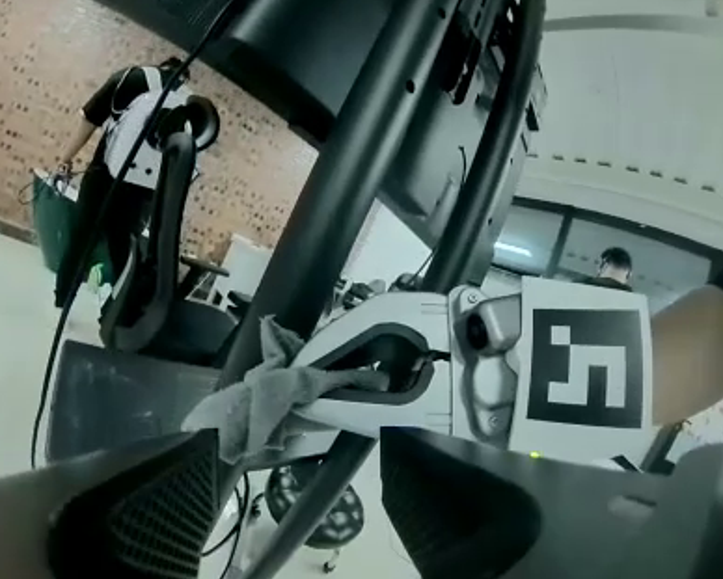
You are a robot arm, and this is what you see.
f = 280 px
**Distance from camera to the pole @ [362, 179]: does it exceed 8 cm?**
Yes.

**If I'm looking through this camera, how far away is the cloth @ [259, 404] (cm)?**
About 13.5 cm.

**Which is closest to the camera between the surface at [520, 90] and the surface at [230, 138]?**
The surface at [520, 90].

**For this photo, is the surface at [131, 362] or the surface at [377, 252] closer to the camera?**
The surface at [131, 362].

